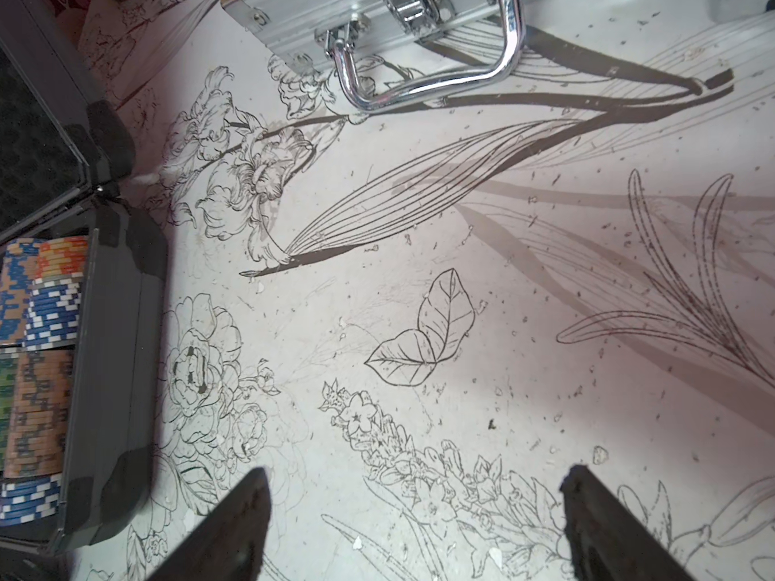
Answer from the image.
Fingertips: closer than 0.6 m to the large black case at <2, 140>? Yep.
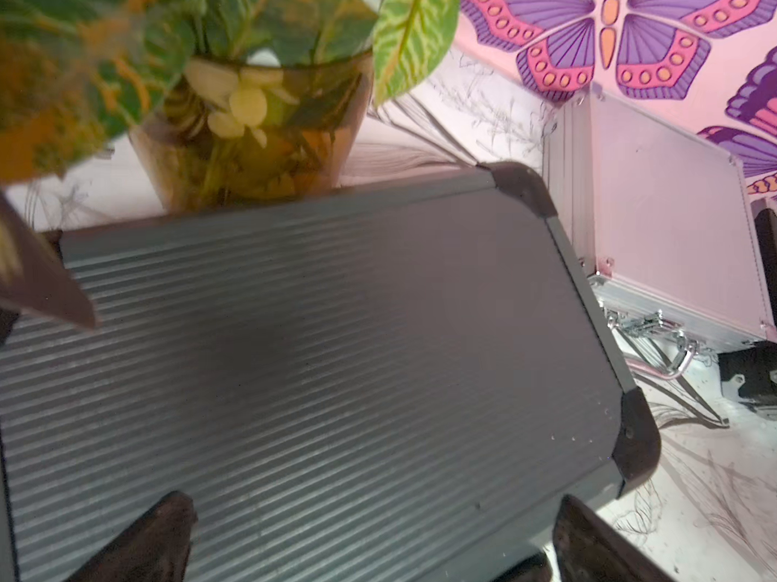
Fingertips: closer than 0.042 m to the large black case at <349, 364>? Nope.
